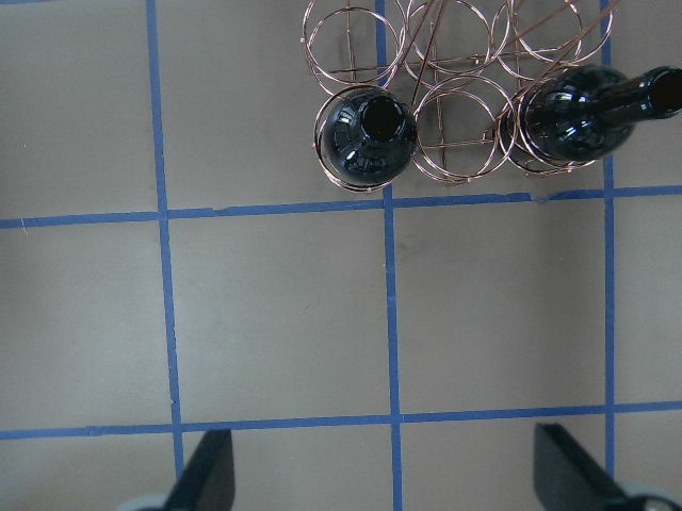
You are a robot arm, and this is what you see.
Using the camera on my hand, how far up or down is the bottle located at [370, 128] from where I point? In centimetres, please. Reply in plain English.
In the gripper's frame, the bottle located at [370, 128] sits relative to its pointing line, up or down, at 11.9 cm up.

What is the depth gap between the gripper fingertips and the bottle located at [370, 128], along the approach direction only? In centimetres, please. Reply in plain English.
Projected onto the approach axis, the distance from the fingertips to the bottle located at [370, 128] comes to 12.8 cm.

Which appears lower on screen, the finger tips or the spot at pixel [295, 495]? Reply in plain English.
The spot at pixel [295, 495] is lower in the shot.

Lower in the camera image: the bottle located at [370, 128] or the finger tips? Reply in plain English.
In the camera image, the finger tips appear lower than the bottle located at [370, 128].

